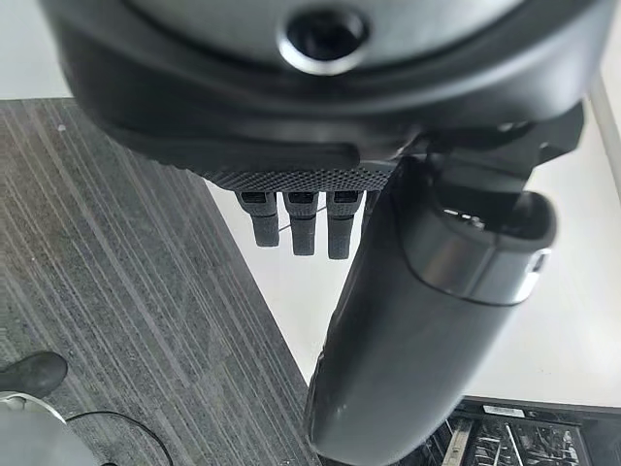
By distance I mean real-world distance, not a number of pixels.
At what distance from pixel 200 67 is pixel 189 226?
680 mm

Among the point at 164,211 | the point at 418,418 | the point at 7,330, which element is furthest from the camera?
the point at 164,211

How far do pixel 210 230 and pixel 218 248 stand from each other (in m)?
0.046

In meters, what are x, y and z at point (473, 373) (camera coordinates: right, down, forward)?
(0.032, 0.027, 0.063)

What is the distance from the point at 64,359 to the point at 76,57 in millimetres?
611

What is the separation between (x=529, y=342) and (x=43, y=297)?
74.1 centimetres

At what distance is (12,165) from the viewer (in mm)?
469

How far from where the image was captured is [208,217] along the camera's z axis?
69.5 centimetres

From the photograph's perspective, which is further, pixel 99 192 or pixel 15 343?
pixel 99 192

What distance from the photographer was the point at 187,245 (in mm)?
649

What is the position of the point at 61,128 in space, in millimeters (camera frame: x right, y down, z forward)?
(-475, -214, 525)

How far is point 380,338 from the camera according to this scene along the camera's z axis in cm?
5.9

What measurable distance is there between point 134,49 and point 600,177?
0.397 meters

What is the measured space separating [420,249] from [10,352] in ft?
2.084

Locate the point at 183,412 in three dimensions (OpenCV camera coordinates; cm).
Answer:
(-27.8, 32.7, 58.3)

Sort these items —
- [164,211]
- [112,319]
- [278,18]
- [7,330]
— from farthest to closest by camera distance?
1. [164,211]
2. [112,319]
3. [7,330]
4. [278,18]

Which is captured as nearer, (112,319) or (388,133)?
(388,133)

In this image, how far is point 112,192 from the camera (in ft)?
1.849

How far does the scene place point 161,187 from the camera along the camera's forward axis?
0.633 m

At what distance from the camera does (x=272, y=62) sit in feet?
0.146

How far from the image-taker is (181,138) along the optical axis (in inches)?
2.16

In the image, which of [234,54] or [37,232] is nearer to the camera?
[234,54]

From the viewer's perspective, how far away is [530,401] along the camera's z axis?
0.440 m
